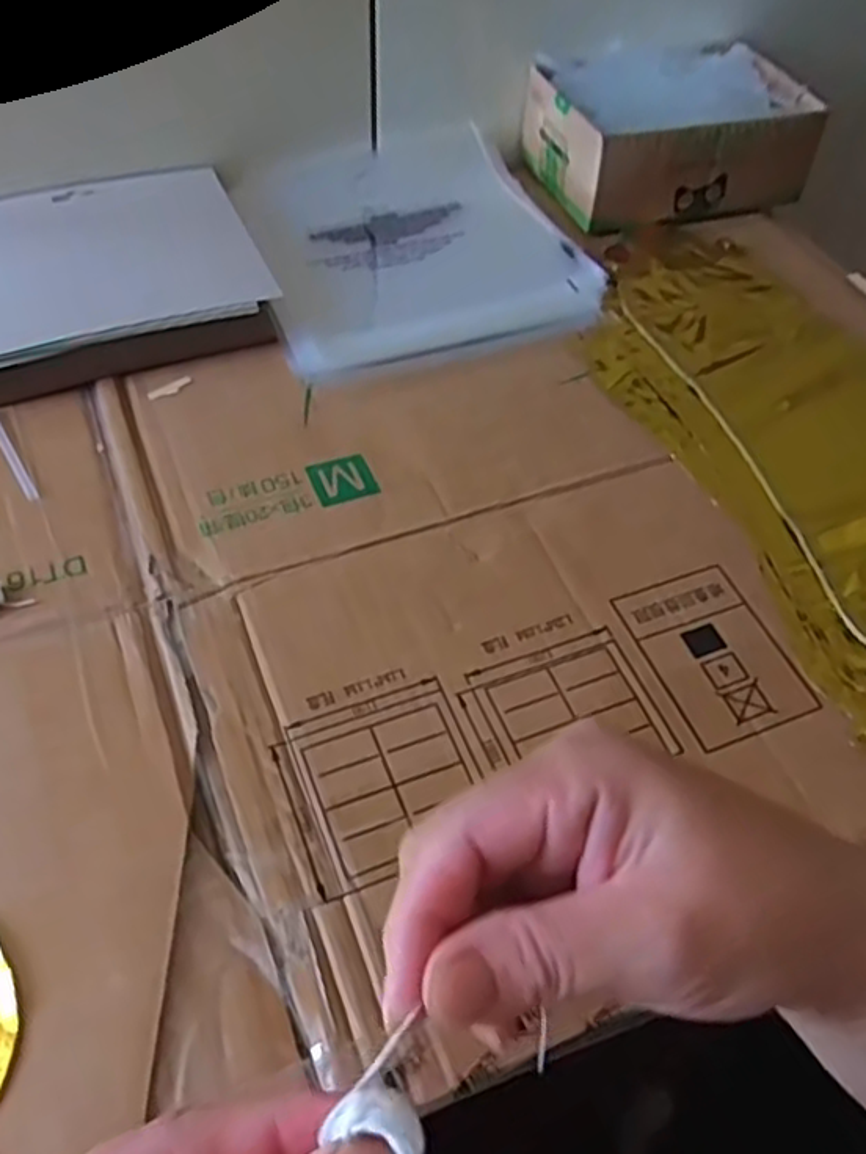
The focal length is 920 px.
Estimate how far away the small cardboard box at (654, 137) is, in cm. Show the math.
Opposite edges: (522, 150), (827, 117)
Physical size ≈ 22.5 cm
Size in the image = sqrt((827 - 522)^2 + (150 - 117)^2) = 307 px
Depth = focal length * physical size / size in the image = 920 * 22.5 / 307 = 67.4 cm
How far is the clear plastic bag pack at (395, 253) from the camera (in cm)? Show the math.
Opposite edges: (283, 341), (601, 266)
Physical size ≈ 22.4 cm
Size in the image = sqrt((601 - 283)^2 + (341 - 266)^2) = 327 px
Depth = focal length * physical size / size in the image = 920 * 22.4 / 327 = 63.0 cm
